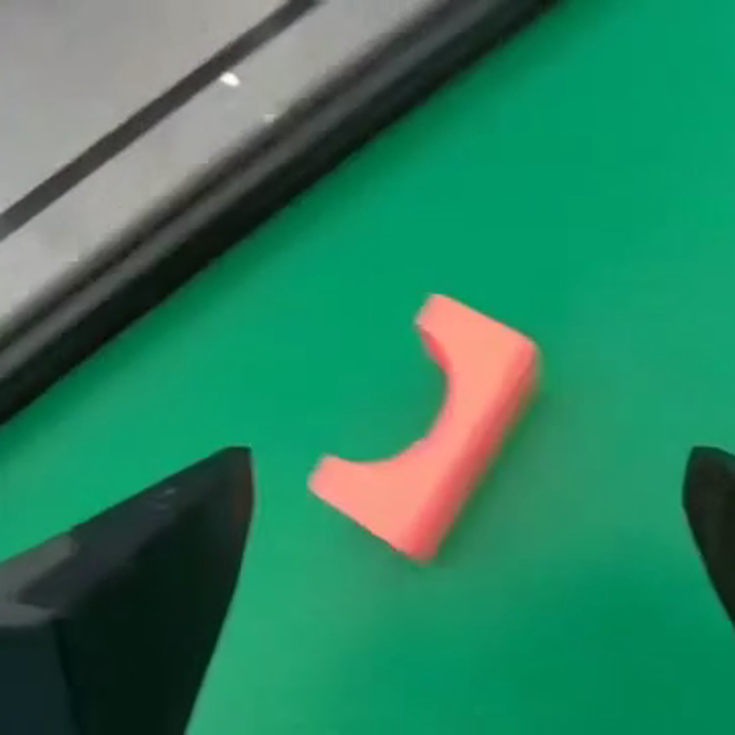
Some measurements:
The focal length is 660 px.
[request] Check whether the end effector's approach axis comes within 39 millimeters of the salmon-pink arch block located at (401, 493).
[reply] yes
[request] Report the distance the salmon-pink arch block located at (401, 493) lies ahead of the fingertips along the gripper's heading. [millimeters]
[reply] 38
